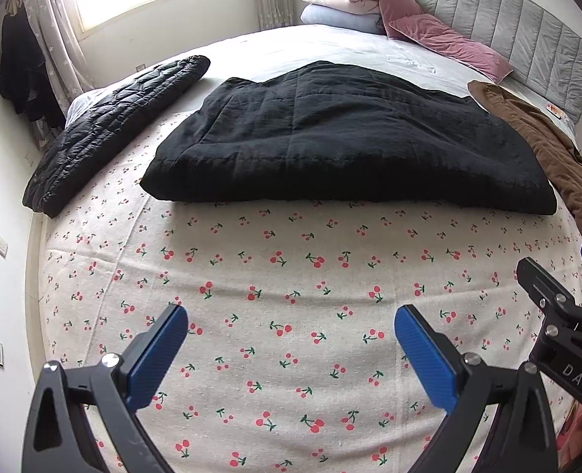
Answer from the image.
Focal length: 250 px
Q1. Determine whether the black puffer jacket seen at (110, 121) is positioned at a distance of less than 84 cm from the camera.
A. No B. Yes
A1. B.

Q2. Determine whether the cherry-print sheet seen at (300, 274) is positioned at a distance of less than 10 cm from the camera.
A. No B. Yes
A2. A.

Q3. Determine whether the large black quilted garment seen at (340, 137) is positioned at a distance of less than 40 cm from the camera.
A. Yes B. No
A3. A.

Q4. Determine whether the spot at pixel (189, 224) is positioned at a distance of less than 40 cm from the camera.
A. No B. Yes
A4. B.

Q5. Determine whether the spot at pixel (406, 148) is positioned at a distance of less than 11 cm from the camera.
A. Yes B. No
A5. B.

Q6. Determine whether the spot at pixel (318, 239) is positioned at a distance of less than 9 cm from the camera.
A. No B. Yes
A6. A.

